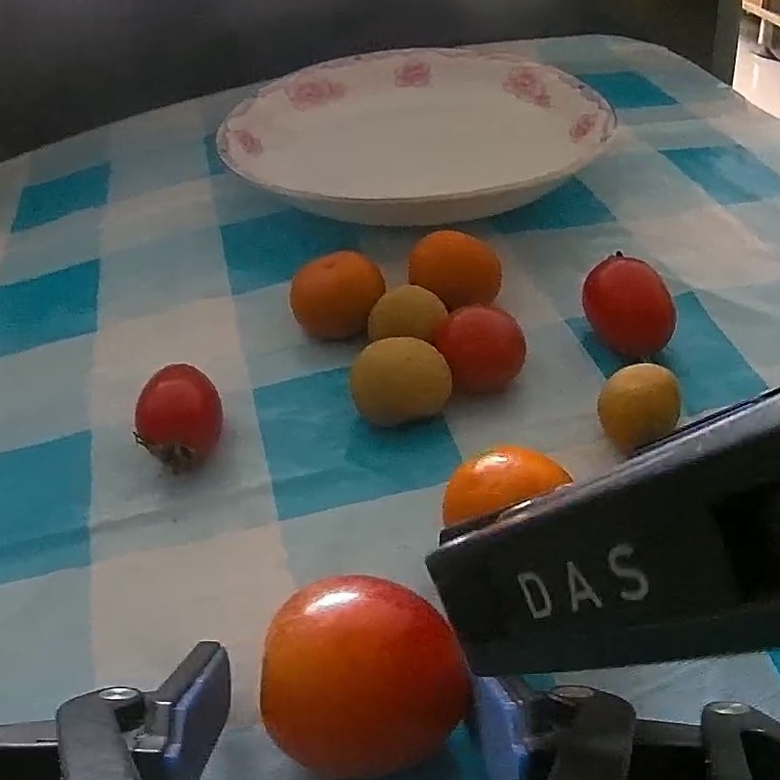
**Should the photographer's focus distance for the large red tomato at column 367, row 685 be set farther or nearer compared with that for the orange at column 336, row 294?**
nearer

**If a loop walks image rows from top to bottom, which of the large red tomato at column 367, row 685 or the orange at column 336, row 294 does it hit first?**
the orange

